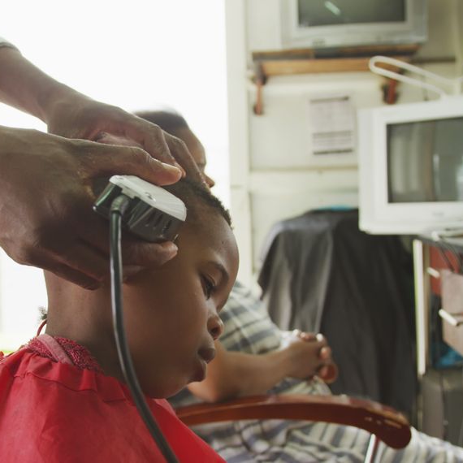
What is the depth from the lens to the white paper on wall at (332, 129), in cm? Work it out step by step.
Edge pixels: (332, 97), (332, 154)
Physical span across the view ≈ 31.5 cm
Apparent span = 154 - 97 = 57 px
Focal length ≈ 550 px
Depth = focal length · physical span / apparent span = 550 · 31.5 / 57 = 303.9 cm
